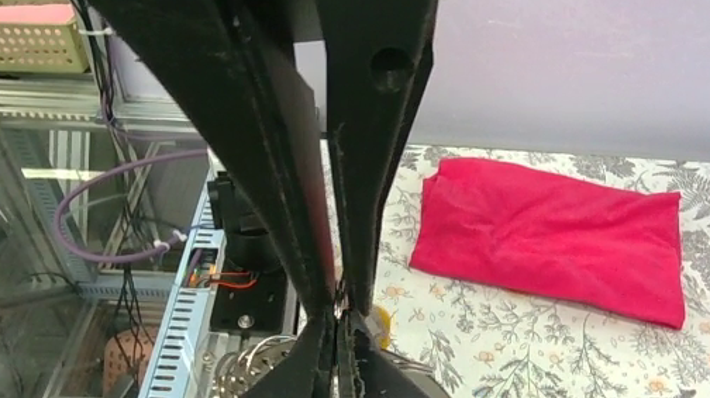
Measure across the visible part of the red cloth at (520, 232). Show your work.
Real span ≈ 29.4 cm
Edges: (421, 215), (679, 261)
Span in the image = √((679 - 421)² + (261 - 215)²) = 262 px
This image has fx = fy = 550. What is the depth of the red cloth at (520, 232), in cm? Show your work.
Depth = focal length · real span / span in the image = 550 · 29.4 / 262 = 61.7 cm
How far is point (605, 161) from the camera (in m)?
0.76
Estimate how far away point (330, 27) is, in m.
0.09
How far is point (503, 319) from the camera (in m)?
0.56
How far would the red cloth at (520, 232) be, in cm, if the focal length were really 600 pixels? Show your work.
Depth = focal length · real span / span in the image = 600 · 29.4 / 262 = 67.3 cm
